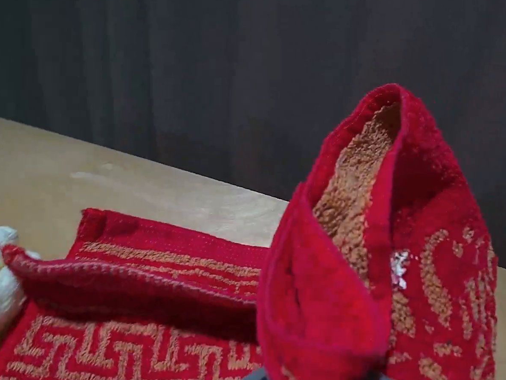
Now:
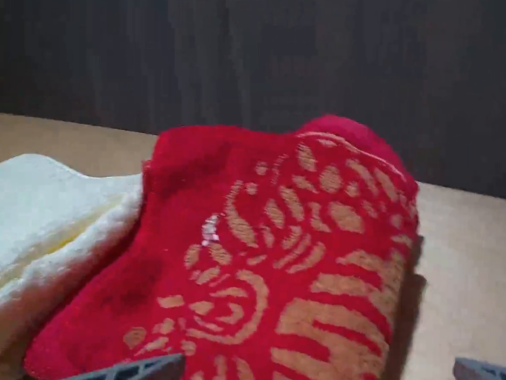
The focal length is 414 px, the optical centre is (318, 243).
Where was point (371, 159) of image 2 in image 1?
moved
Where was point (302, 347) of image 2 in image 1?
out of view
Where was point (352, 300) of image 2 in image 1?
out of view
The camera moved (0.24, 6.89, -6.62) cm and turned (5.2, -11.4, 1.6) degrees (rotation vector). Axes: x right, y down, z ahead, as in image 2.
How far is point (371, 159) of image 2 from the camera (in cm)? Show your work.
Match in image 1: it moved, so can't triangulate
Estimated depth ~ 21.7 cm
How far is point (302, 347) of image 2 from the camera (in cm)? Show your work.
Match in image 1: out of view, so can't triangulate
Estimated depth ~ 16.0 cm
